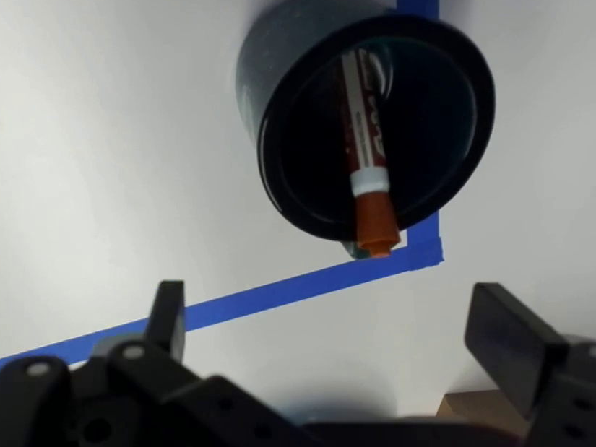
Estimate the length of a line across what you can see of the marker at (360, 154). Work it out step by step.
Actual size ≈ 1.6 cm
Endpoints: (347, 156), (383, 152)
Size in the image = sqrt((383 - 347)^2 + (156 - 152)^2) = 36 px
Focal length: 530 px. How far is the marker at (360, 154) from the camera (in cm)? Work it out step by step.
Depth = focal length * actual size / size in the image = 530 * 1.6 / 36 = 23.6 cm
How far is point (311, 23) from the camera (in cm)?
22.2
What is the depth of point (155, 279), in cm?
36.6
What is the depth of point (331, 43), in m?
0.20
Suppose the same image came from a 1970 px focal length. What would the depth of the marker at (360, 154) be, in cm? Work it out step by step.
Depth = focal length * actual size / size in the image = 1970 * 1.6 / 36 = 87.6 cm
